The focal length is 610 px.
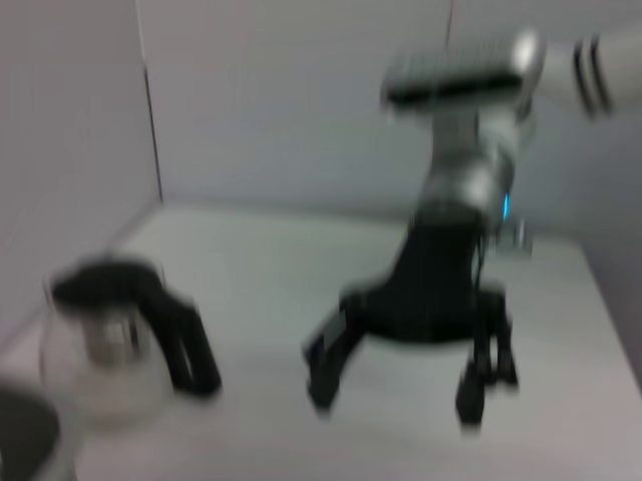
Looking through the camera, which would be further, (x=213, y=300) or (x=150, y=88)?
(x=150, y=88)

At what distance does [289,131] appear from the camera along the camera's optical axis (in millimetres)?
807

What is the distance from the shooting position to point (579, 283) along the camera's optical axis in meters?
0.707

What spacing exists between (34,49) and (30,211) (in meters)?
0.153

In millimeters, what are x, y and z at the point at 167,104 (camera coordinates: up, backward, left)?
(184, -808, 195)

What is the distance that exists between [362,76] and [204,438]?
1.560 ft

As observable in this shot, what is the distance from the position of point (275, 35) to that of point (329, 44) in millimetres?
67

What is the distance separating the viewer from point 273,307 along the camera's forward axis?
2.140 feet

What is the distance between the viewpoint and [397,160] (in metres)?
0.809

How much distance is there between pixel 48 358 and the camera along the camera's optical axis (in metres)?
0.548

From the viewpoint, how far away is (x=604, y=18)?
2.250 feet

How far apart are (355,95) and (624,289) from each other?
0.447 m

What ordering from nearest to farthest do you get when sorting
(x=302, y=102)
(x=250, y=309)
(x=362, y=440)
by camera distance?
(x=362, y=440) < (x=250, y=309) < (x=302, y=102)

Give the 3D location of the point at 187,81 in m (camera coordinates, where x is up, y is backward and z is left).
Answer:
(0.209, -0.789, 0.164)

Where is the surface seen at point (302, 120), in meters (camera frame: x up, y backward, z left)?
(0.161, -0.797, 0.016)

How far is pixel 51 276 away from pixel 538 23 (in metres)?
0.602

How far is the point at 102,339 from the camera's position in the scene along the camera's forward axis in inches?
19.10

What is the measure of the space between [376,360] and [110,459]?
0.805 feet

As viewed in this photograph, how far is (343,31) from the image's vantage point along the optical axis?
0.734 metres

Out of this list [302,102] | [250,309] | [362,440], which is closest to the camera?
[362,440]

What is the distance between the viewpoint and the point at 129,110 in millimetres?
763

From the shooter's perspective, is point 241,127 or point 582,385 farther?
point 241,127
